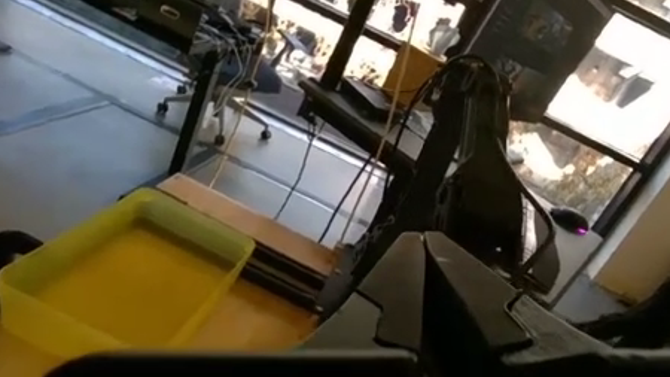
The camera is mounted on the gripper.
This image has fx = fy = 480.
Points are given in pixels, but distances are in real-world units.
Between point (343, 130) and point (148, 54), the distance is 3.04 metres.
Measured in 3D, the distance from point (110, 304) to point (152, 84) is 3.03 metres.
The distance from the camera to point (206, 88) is 2.23 metres.
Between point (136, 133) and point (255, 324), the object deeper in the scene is point (136, 133).
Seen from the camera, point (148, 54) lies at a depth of 3.73 metres.
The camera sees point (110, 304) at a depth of 0.62 metres.
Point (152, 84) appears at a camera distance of 3.36 metres.
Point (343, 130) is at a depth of 1.19 metres.
